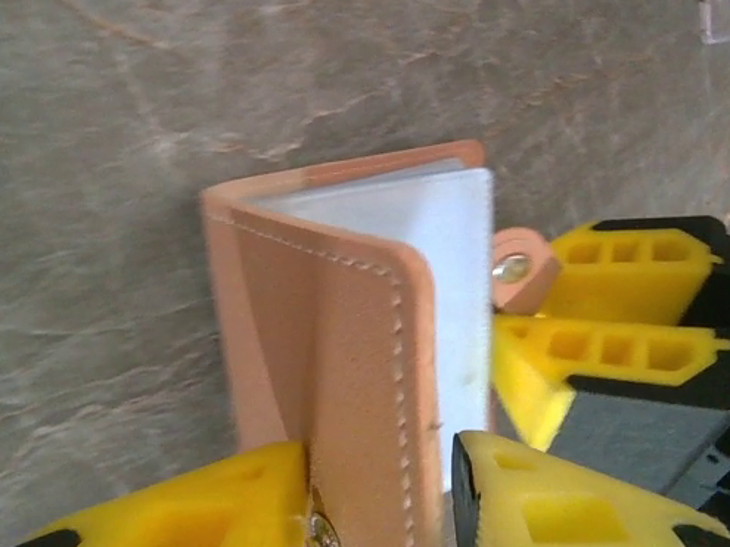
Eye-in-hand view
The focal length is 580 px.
what depth is point 294,515 at
[mm] Tell me briefly. From the viewpoint of this photo, point 294,515 is 78 millimeters away.
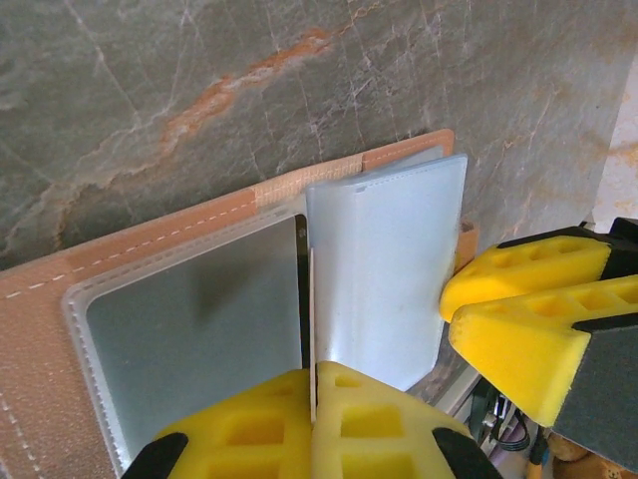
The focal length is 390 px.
what depth is point 198,144 at
[mm] Tell me briefly. From the viewpoint of this photo, point 198,144 is 84 millimeters away.
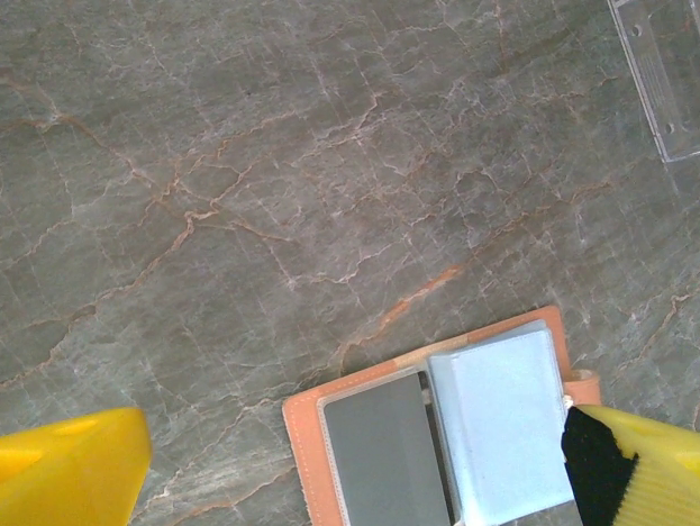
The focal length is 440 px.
what depth is point 481,65 at
[mm] Tell me briefly. From the viewpoint of this photo, point 481,65 is 236 millimeters away.
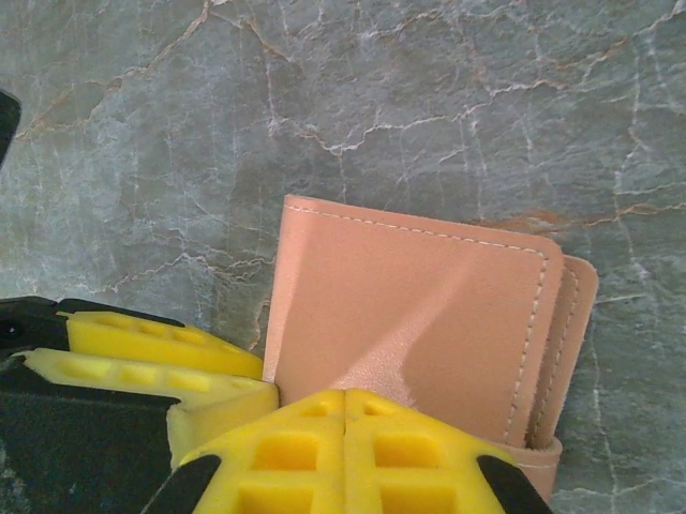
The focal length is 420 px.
what depth is point 288,394 at
[mm] Tell me briefly. From the viewpoint of this photo, point 288,394 is 119 millimeters away.
